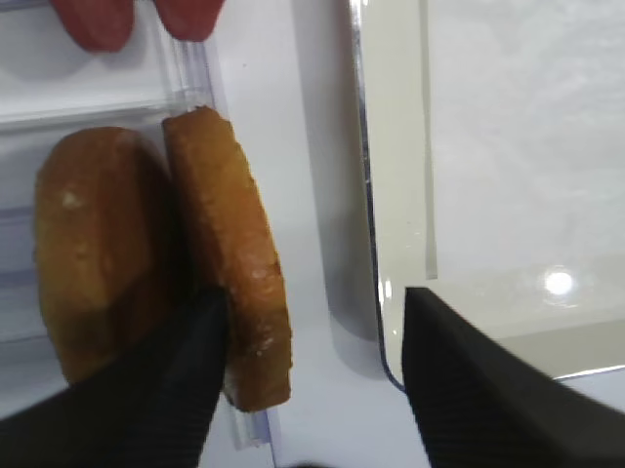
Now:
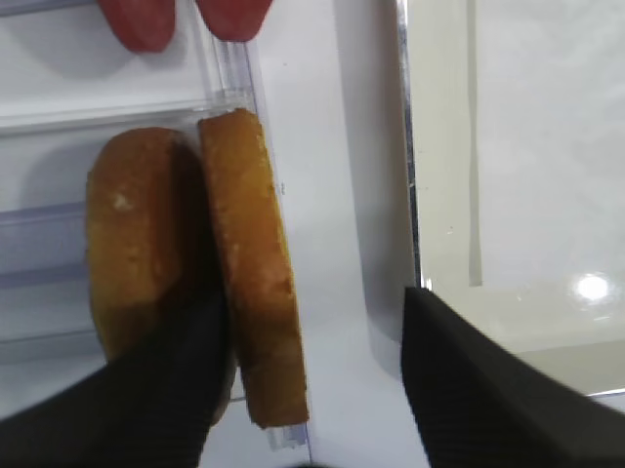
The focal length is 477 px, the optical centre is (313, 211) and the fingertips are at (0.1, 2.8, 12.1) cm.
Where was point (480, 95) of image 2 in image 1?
[433, 94]
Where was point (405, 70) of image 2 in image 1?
[359, 70]
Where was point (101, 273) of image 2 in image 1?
[49, 272]
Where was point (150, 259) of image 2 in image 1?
[99, 256]
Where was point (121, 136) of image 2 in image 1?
[73, 135]
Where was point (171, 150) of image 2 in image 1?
[122, 149]
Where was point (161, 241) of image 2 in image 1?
[112, 238]
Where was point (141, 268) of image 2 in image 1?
[89, 265]
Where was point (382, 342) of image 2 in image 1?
[347, 342]
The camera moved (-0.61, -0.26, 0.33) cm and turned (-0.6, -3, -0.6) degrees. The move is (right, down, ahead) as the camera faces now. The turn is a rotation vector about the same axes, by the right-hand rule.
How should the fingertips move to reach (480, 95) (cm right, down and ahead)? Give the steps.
In image 1: (433, 94)
Lens distortion: small
Corrected for the turn = (433, 94) rotated by (0.6, 3, 0.6) degrees = (462, 88)
Parallax in x = 462 - 480 = -18 px
Pixels from centre = 462 - 313 = 149 px
Depth = (focal length · move right - pixels from centre · move ahead) / parallax = (477 · (-0.61) - 149 · 0.33) / (-18) = (-290.97 - 49.17) / (-18) = -340.14 / (-18) = 18.9 cm
Right of the camera = (x - centre x) · depth / focal length = (480 - 313) · 18.9 / 477 = 6.6 cm
Down from the camera = (y - centre y) · depth / focal length = (95 - 211) · 18.9 / 477 = -4.6 cm
From the fingertips = (right, down, depth) - fingertips = (6.6, -4.6, 18.9) - (0.1, 2.8, 12.1) = (6.5, -7.4, 6.8) cm
Would the fingertips close on that exact spot? no
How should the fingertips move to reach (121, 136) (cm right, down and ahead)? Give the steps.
In image 1: (73, 135)
Lens distortion: small
Corrected for the turn = (73, 135) rotated by (0.6, 3, 0.6) degrees = (104, 129)
Parallax in x = 104 - 121 = -17 px
Pixels from centre = 104 - 313 = -209 px
Depth = (focal length · move right - pixels from centre · move ahead) / parallax = (477 · (-0.61) - (-209) · 0.33) / (-17) = (-290.97 - (-68.97)) / (-17) = -222 / (-17) = 13.1 cm
Right of the camera = (x - centre x) · depth / focal length = (121 - 313) · 13.1 / 477 = -5.3 cm
Down from the camera = (y - centre y) · depth / focal length = (136 - 211) · 13.1 / 477 = -2.1 cm
From the fingertips = (right, down, depth) - fingertips = (-5.3, -2.1, 13.1) - (0.1, 2.8, 12.1) = (-5.4, -4.9, 1.0) cm
Would the fingertips close on that exact spot? no
